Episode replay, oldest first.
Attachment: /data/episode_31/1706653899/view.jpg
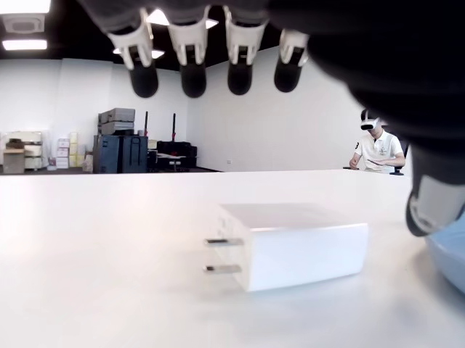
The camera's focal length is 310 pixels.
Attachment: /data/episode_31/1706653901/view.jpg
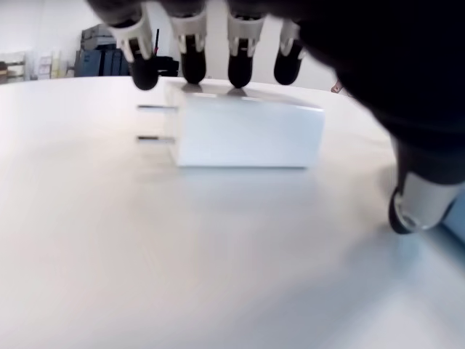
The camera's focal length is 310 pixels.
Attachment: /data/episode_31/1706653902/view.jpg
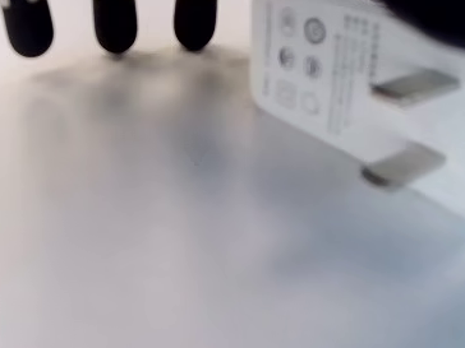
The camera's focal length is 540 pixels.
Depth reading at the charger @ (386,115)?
99 millimetres
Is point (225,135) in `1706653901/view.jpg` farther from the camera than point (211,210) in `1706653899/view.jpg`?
no
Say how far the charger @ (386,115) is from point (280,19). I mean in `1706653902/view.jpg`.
33 millimetres
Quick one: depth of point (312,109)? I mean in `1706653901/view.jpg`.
143 millimetres
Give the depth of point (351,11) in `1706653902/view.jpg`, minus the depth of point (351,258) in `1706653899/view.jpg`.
-35 millimetres
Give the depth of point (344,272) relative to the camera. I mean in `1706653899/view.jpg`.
135 millimetres
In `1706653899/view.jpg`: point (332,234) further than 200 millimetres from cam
no
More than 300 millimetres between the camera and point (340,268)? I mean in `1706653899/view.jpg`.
no
